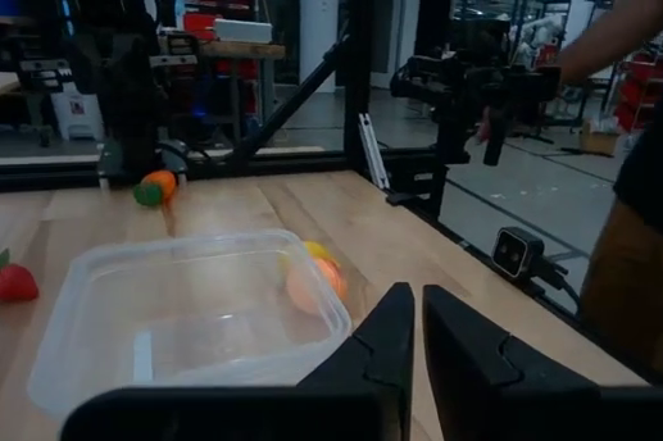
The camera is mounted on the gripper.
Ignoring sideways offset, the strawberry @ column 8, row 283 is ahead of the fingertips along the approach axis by 226 millimeters.
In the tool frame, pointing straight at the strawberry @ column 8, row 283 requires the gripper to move down.
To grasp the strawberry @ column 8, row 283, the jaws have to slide left.
